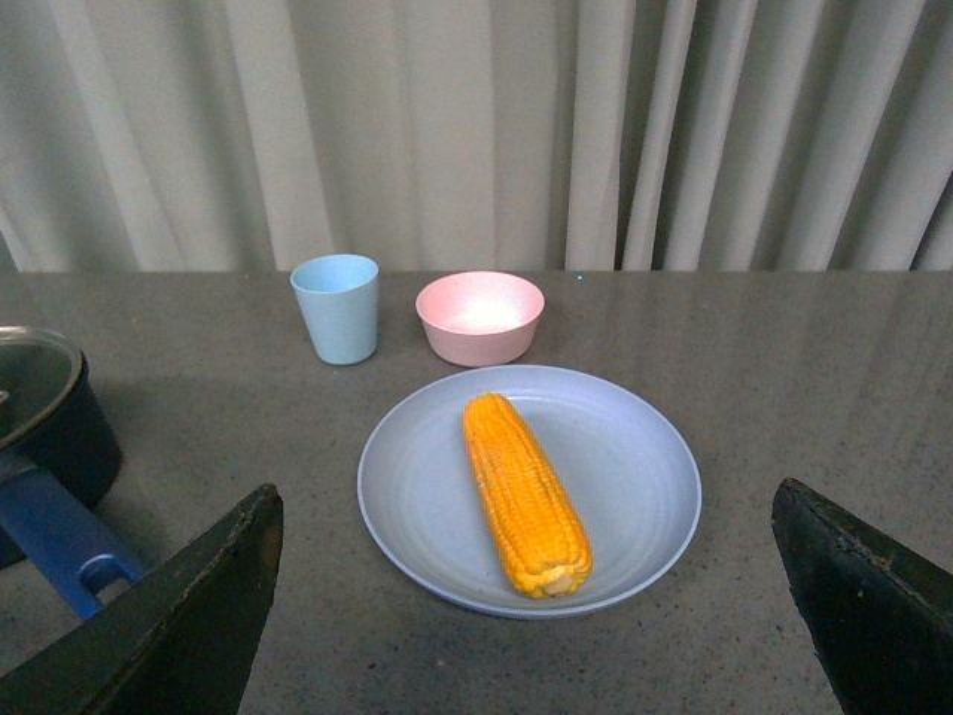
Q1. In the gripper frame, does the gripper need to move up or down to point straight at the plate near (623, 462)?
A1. down

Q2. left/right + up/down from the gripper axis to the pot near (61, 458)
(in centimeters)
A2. 27.3 centimeters left and 16.9 centimeters down

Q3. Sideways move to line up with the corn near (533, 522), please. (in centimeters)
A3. 2.4 centimeters right

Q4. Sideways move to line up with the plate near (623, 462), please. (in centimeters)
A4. 9.7 centimeters right

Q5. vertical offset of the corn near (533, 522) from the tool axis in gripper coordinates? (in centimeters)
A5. 17.9 centimeters down

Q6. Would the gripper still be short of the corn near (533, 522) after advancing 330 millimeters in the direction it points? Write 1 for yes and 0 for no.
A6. 0

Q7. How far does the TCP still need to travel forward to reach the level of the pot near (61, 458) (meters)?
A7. 0.217 meters

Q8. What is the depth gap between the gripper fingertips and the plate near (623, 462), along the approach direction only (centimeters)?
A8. 26.3 centimeters

